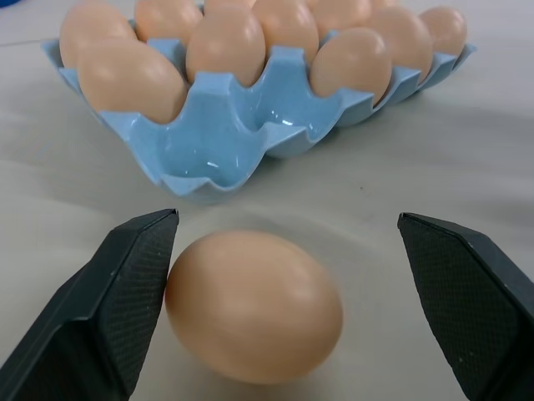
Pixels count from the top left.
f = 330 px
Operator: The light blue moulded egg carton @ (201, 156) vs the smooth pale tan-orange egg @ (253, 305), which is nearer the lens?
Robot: the smooth pale tan-orange egg
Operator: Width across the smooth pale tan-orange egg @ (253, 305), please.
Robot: 46 mm
